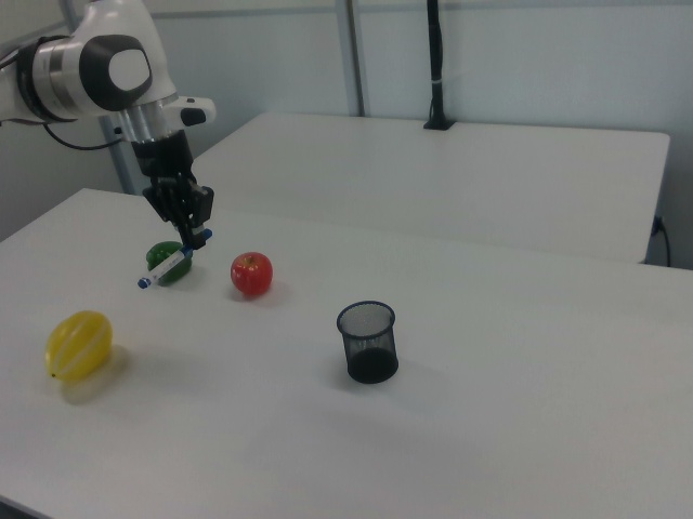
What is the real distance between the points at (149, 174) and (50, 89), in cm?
18.1
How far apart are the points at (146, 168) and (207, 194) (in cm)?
9.0
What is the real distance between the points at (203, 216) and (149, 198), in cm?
9.7
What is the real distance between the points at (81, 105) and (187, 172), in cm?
18.4
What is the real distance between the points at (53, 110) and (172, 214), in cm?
23.3
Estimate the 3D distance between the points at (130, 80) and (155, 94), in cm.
7.2
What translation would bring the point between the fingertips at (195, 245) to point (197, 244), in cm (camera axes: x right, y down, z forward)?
0.7, -0.1, -1.7
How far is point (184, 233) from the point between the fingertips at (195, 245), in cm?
2.6
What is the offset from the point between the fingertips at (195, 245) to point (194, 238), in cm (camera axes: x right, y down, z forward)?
0.4, -1.1, -2.3
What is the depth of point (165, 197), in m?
0.963
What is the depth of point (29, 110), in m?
0.812
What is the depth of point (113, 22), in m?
0.811
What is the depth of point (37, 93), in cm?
79.1
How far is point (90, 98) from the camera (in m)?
0.776
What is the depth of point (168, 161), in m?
0.913
